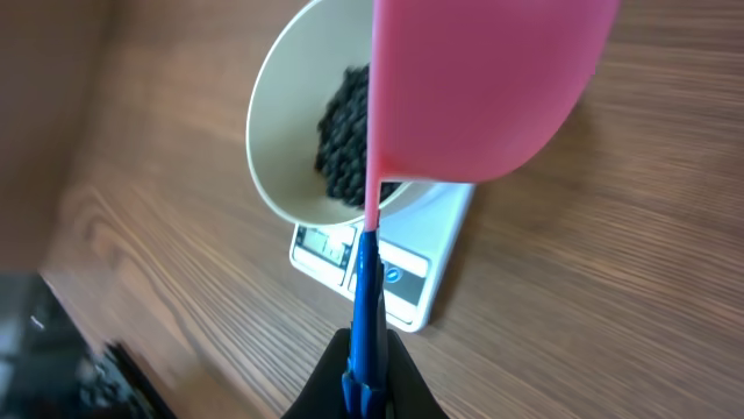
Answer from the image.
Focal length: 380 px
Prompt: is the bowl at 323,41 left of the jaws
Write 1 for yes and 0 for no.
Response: 1

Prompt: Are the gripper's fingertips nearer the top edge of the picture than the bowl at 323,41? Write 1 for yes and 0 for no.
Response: 0

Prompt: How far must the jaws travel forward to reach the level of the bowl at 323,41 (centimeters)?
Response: 24.5

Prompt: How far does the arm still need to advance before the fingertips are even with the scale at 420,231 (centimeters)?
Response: 18.2

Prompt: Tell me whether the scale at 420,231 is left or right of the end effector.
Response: right

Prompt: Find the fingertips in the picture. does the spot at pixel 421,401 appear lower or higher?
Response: lower

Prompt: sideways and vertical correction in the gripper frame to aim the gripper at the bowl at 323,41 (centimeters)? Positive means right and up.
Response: [-3.6, 6.8]

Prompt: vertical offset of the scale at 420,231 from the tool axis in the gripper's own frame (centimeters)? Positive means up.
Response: -6.3

